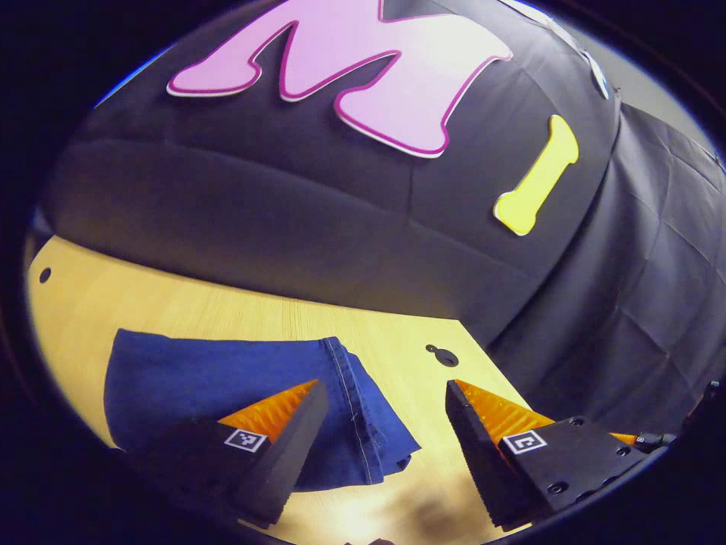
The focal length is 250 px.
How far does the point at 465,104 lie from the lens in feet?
0.74

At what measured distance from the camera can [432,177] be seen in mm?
299

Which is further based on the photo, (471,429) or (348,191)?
(348,191)

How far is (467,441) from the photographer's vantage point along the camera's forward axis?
0.261ft

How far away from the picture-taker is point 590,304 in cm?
46.8

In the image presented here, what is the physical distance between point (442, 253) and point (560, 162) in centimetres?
34.1

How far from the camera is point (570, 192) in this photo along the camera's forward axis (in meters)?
0.37

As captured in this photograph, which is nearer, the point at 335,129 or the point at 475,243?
the point at 335,129

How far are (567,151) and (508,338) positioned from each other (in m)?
0.67

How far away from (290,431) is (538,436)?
0.10 m

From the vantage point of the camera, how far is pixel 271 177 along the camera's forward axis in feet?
0.85

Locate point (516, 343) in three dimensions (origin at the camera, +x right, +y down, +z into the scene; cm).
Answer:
(50.3, 26.7, 65.1)

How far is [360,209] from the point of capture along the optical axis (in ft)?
1.04

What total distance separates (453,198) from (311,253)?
232 mm

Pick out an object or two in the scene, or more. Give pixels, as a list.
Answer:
- jeans (223, 378)
- wooden table (155, 303)

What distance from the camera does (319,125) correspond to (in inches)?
8.95

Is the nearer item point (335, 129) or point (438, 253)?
point (335, 129)

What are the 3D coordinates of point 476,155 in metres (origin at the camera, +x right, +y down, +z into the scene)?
(0.159, -0.195, 0.284)
